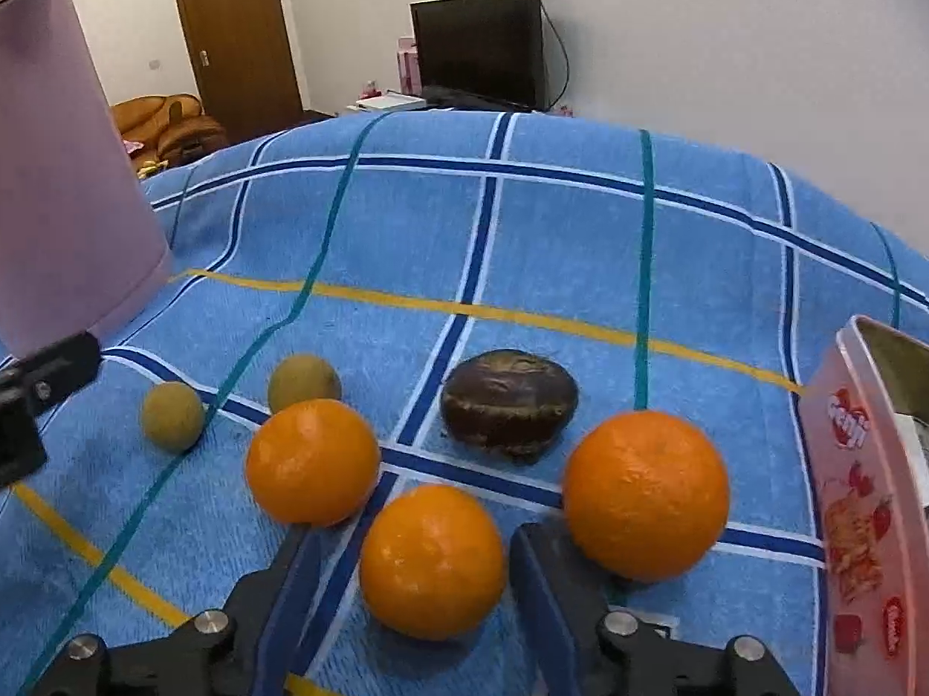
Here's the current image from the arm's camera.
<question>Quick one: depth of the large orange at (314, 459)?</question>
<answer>approx. 12cm</answer>
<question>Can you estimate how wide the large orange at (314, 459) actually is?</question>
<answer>approx. 4cm</answer>
